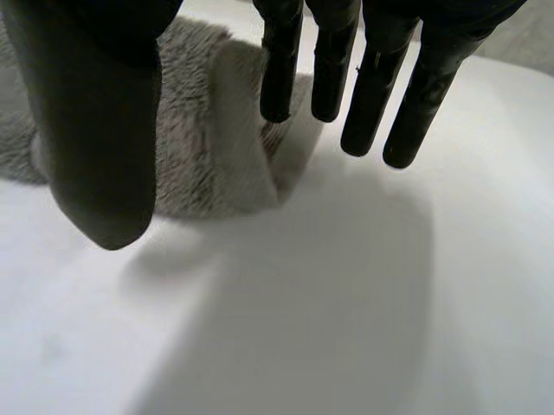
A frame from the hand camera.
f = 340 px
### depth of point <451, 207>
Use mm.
184

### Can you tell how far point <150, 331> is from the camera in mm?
105

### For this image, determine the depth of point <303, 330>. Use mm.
114

